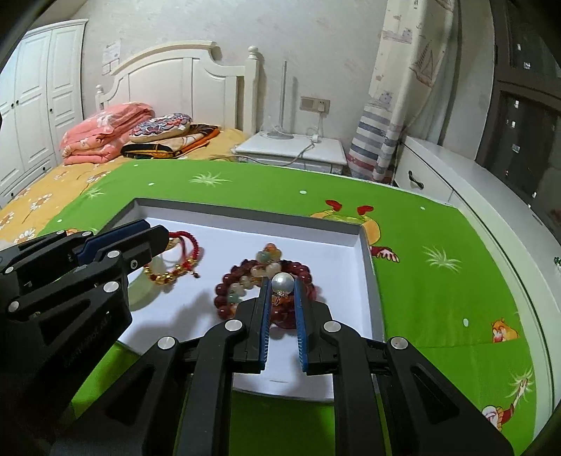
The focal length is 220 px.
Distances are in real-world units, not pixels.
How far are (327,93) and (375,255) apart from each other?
1194 millimetres

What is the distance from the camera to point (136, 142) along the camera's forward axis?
2.923 feet

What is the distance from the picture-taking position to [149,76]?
104.5 centimetres

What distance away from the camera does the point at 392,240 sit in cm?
25.7

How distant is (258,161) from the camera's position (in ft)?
3.30

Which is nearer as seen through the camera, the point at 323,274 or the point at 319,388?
the point at 319,388

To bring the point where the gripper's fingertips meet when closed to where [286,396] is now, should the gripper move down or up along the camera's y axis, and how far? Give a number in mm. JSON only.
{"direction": "down", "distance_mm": 56}

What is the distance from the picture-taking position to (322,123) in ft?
3.90

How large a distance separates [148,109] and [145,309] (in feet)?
5.37

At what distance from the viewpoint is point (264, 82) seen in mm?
1078

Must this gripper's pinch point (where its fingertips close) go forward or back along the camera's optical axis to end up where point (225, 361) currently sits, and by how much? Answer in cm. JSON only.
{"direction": "back", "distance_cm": 7.2}

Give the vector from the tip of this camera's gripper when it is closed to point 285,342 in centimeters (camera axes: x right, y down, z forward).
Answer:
(0.2, 4.9, 2.2)

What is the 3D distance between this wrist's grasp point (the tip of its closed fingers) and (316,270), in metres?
0.09

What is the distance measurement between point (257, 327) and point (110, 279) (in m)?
0.07

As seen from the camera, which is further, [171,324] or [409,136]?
[409,136]

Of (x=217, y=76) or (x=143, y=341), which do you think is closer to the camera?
(x=143, y=341)

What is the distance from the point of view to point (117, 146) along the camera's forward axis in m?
0.96

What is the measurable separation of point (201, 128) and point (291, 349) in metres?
1.26

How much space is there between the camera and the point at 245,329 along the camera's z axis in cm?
7.3

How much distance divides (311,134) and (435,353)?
4.325ft

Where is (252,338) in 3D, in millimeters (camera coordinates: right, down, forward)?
(-10, 39, 71)

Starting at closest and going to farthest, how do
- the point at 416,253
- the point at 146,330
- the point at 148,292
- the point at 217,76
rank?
the point at 146,330 < the point at 148,292 < the point at 416,253 < the point at 217,76

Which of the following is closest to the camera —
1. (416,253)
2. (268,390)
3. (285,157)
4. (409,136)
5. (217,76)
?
(268,390)

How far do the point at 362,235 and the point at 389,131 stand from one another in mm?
695

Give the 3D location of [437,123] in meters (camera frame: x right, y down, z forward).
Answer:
(0.623, -0.434, 0.621)

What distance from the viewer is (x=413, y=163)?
2.028ft

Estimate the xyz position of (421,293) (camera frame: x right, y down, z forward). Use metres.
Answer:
(0.151, 0.066, 0.192)
